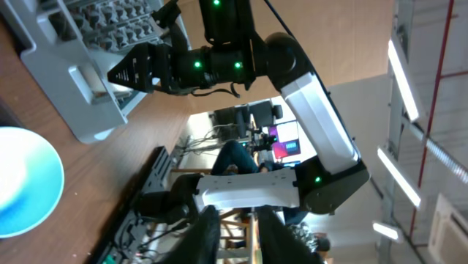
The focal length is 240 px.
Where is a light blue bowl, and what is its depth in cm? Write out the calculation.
Location: (31, 168)
Edge pixels: (32, 132), (32, 228)
Apparent size = 228 - 132 = 96 px
Physical size: about 11.5 cm
Depth = focal length * physical size / apparent size = 240 * 11.5 / 96 = 28.8 cm
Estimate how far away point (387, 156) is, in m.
3.472
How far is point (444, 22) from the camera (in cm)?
314.3
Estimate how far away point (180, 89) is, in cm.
36.2
